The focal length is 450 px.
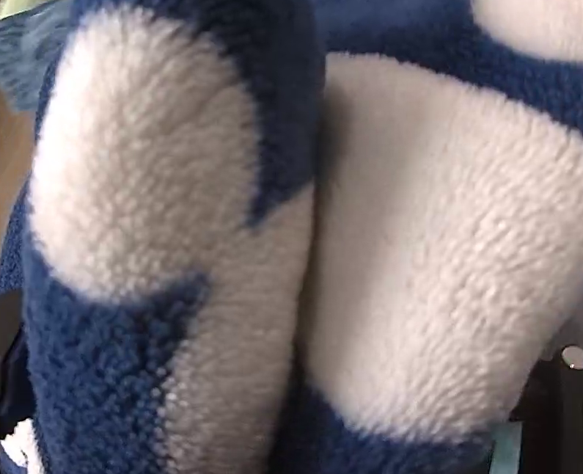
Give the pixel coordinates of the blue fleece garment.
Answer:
(318, 179)

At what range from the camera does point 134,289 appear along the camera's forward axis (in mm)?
52

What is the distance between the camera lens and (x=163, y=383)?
0.055 meters

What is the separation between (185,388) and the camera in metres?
0.056

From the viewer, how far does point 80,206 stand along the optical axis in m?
0.049
